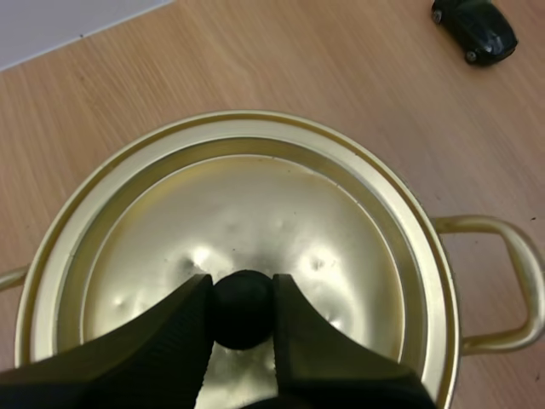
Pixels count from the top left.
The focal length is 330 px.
<question>Depth reading at the small black ball-shaped knob at (243, 313)?</question>
<answer>11.4 cm</answer>
<question>Give me the depth of the surface at (9, 245).</question>
<answer>21.6 cm</answer>
<question>If you measured straight from the small black ball-shaped knob at (243, 313) to the surface at (415, 168) with a ruler, what would you get?</question>
<answer>16.5 cm</answer>
<question>Does the surface at (321, 304) appear closer to the camera than the surface at (269, 70) in this picture? Reply YES or NO.</question>
<answer>YES</answer>
<question>So how far is the surface at (155, 258) from the surface at (376, 83)?</question>
<answer>19.4 cm</answer>
